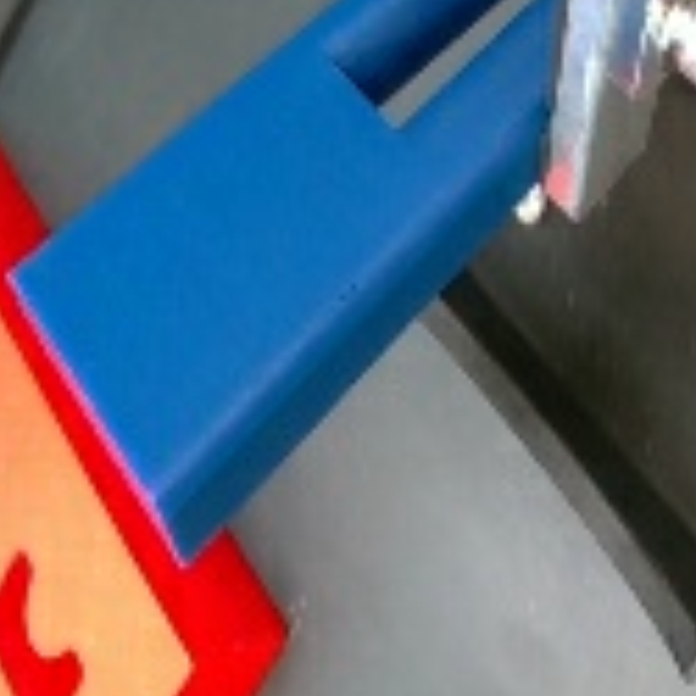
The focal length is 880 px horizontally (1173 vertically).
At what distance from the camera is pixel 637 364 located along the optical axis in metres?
0.238

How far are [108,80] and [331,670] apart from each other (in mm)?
197

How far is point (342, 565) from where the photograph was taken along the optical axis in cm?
29.2

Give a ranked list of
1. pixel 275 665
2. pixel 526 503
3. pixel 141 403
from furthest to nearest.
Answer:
pixel 275 665 > pixel 526 503 > pixel 141 403

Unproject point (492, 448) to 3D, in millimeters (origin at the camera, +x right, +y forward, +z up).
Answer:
(45, 267, -23)

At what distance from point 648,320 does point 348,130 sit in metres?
0.137

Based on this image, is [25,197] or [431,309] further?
[25,197]

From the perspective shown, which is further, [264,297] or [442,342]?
[442,342]

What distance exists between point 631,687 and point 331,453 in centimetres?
10.9

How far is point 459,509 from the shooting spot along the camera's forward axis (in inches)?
10.71

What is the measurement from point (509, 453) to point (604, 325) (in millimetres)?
43

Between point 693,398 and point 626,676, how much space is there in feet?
0.203

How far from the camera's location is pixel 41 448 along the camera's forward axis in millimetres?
294

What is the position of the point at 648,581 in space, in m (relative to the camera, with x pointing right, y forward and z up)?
(0.062, 0.179, -0.036)

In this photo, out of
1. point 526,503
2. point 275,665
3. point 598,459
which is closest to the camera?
point 598,459

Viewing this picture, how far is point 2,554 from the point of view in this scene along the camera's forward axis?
0.982 feet

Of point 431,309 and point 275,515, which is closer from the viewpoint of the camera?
point 431,309

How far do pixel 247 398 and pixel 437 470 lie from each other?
17.2 centimetres

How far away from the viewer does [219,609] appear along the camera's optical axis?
0.284m

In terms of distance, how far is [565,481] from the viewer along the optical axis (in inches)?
7.74

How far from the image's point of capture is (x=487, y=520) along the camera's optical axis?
26.7 cm

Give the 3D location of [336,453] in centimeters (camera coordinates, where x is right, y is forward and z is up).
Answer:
(-0.3, 29.6, -2.6)

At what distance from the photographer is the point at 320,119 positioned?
0.132m
